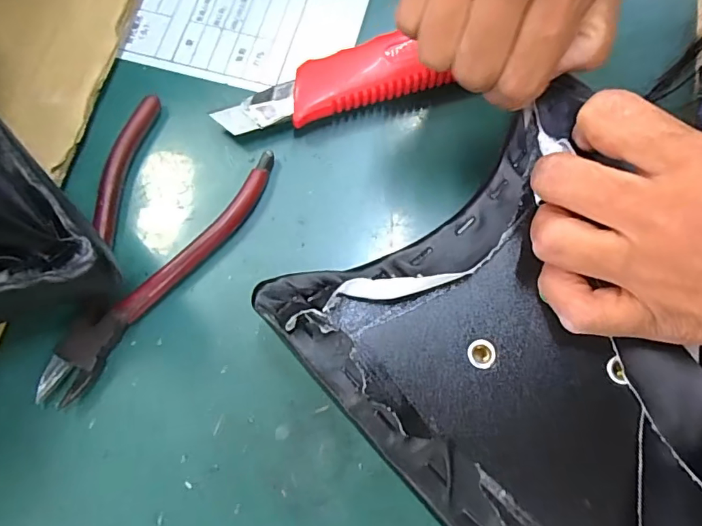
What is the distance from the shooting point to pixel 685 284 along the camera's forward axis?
0.161 metres

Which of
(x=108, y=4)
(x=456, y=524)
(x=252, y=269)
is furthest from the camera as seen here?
(x=108, y=4)

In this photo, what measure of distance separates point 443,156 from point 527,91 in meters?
0.081

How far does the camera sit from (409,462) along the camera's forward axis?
0.176 meters

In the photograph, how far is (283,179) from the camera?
258 mm

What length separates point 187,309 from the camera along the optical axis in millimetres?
239

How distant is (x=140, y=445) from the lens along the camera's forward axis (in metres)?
0.223

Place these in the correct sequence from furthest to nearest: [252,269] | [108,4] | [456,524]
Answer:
[108,4], [252,269], [456,524]

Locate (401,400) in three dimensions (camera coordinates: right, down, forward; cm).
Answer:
(1.9, 5.1, 18.2)

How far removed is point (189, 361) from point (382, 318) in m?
0.102

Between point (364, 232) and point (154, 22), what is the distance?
0.174 m

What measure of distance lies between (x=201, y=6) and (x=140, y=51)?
4.5 centimetres

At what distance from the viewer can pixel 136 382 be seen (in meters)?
0.231

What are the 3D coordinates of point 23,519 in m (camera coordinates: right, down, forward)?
(-0.143, 0.112, 0.216)

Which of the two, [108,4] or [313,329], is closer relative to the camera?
[313,329]

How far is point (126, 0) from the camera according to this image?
10.83 inches

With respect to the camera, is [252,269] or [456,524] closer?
[456,524]

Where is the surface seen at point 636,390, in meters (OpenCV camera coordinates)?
(0.107, 0.048, 0.183)

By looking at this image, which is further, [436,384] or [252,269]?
[252,269]

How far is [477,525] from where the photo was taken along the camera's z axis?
0.171 metres

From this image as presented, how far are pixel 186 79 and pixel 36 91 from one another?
0.076 m

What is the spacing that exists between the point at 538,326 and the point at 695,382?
0.183 feet

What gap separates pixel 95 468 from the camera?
221 mm
